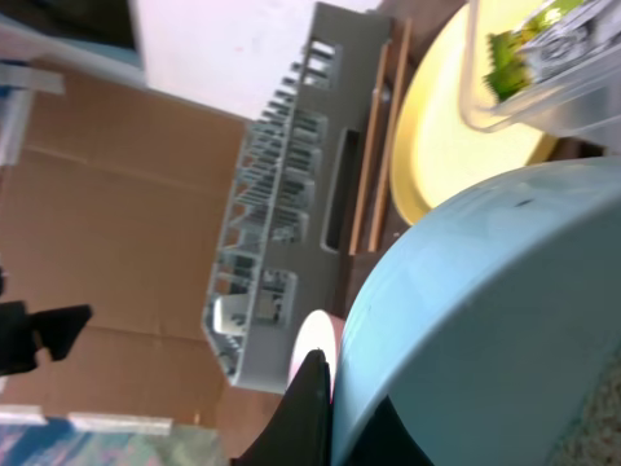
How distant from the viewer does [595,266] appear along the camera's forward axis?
10.5 centimetres

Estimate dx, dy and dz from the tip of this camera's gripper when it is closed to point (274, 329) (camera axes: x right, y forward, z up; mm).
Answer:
(-43, 367, -71)

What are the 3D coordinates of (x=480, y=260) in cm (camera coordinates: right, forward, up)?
(2.6, 6.2, -0.4)

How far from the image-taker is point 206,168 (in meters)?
1.119

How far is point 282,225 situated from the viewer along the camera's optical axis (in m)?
0.477

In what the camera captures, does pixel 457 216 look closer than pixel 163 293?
Yes

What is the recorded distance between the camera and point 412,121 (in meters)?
0.379

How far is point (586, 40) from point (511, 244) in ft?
0.306

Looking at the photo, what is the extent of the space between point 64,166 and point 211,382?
64.1 centimetres

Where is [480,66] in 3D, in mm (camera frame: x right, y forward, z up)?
(61, 146, 59)

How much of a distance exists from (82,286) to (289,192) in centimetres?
76.3

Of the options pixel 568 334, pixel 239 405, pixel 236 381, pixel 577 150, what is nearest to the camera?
pixel 568 334

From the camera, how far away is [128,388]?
104.0 cm

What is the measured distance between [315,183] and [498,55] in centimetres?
35.1

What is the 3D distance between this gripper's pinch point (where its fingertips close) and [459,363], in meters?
0.044

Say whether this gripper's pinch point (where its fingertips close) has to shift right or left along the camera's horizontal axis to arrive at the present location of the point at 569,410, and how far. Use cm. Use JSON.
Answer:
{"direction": "right", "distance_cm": 7.3}

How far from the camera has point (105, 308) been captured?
103.2 cm

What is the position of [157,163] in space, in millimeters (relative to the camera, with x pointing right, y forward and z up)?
(-387, 1082, 176)

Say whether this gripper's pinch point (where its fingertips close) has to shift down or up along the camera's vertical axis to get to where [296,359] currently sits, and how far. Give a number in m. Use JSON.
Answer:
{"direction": "down", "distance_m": 0.099}

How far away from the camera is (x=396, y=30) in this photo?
501mm

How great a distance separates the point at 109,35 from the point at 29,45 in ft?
0.725

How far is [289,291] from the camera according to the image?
474mm

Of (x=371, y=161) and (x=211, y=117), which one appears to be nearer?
(x=371, y=161)

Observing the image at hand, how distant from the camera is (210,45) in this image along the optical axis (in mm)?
826

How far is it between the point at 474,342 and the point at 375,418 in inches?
2.51

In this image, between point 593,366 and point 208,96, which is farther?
point 208,96

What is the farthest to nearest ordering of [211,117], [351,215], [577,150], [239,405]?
[211,117] > [239,405] > [351,215] > [577,150]
